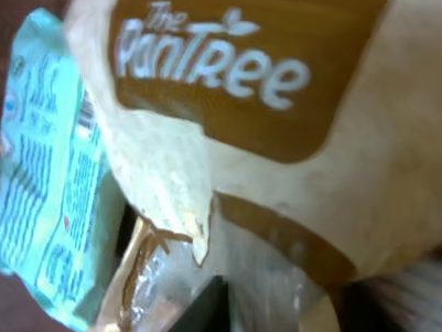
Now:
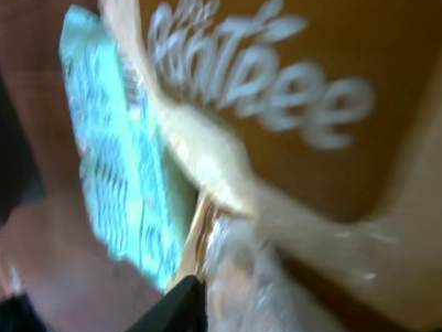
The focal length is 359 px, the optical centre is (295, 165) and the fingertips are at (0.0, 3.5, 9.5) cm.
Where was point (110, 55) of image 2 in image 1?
[72, 72]
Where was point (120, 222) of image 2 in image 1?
[23, 236]
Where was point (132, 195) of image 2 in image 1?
[48, 211]
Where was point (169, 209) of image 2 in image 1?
[90, 235]
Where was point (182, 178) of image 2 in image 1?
[116, 208]
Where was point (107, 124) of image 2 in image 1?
[45, 133]
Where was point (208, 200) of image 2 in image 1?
[145, 232]
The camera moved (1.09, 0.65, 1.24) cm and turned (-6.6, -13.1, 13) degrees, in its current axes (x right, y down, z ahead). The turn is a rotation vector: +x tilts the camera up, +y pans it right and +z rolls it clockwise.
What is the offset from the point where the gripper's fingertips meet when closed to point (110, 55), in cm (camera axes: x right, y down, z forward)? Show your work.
Same point in image 1: (72, 72)
Lens distortion: small
Without the rotation = (72, 72) rotated by (6.6, 13.1, -13) degrees = (151, 80)
Disparity in x = 151 - 110 = 41 px
Pixels from centre = 151 - 295 = -144 px
Depth = (focal length * move right - pixels from centre * move ahead) / disparity = (359 * 1.09 - (-144) * 1.24) / 41 = (391.31 - (-178.56)) / 41 = 569.87 / 41 = 13.9 cm
Right of the camera = (x - centre x) * depth / focal length = (110 - 295) * 13.9 / 359 = -7.2 cm
Down from the camera = (y - centre y) * depth / focal length = (55 - 165) * 13.9 / 359 = -4.3 cm
Offset = (right, down, depth) - fingertips = (-7.2, -4.3, 13.9) - (0.0, 3.5, 9.5) = (-7.2, -7.8, 4.4) cm
Between the fingers? no
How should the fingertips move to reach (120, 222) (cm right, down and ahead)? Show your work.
Same point in image 1: (23, 236)
Lens distortion: small
Without the rotation = (23, 236) rotated by (6.6, 13.1, -13) degrees = (153, 230)
Disparity in x = 153 - 120 = 33 px
Pixels from centre = 153 - 295 = -142 px
Depth = (focal length * move right - pixels from centre * move ahead) / disparity = (359 * 1.09 - (-142) * 1.24) / 33 = (391.31 - (-176.08)) / 33 = 567.39 / 33 = 17.2 cm
Right of the camera = (x - centre x) * depth / focal length = (120 - 295) * 17.2 / 359 = -8.4 cm
Down from the camera = (y - centre y) * depth / focal length = (222 - 165) * 17.2 / 359 = 2.7 cm
Offset = (right, down, depth) - fingertips = (-8.4, 2.7, 17.2) - (0.0, 3.5, 9.5) = (-8.4, -0.8, 7.7) cm
Between the fingers? no
